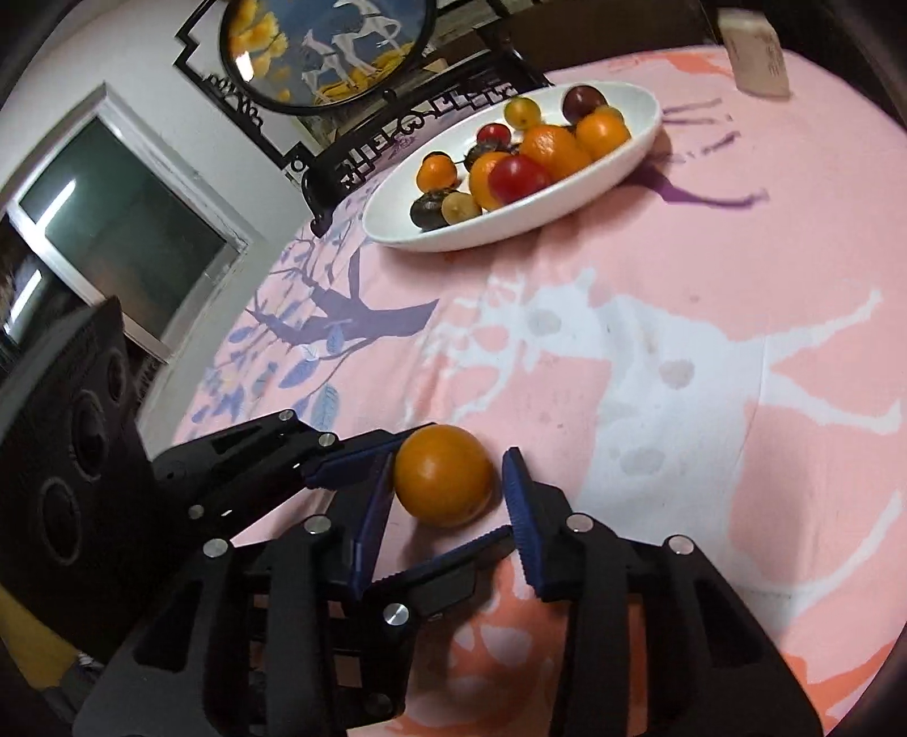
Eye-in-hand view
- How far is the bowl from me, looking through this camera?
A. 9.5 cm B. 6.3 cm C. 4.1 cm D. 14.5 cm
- D.
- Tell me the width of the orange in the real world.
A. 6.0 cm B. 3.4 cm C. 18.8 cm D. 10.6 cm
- B.
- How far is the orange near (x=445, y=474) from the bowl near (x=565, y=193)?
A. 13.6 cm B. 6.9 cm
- A.
